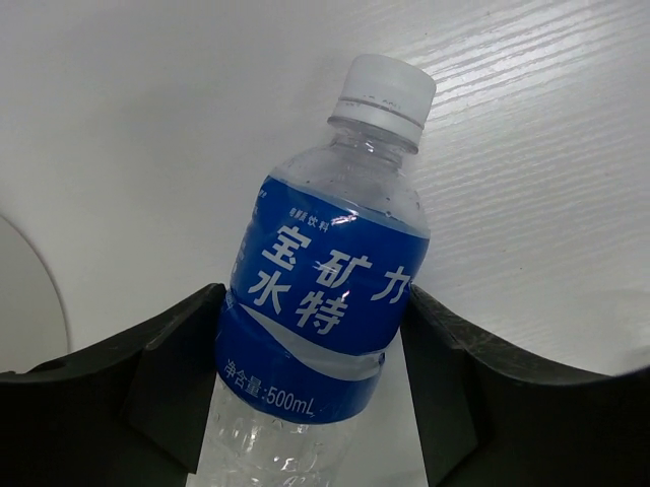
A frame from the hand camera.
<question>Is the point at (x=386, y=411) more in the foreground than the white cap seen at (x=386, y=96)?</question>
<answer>No.</answer>
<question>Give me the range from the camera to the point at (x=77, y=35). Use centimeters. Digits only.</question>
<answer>18.2</answer>
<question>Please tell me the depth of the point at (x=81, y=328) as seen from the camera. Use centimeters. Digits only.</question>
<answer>19.6</answer>
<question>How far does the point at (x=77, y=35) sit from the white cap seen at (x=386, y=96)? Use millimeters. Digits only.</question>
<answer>158</answer>
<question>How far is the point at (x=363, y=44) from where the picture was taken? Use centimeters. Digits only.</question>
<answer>16.5</answer>
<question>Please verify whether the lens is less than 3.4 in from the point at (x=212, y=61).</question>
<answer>No.</answer>
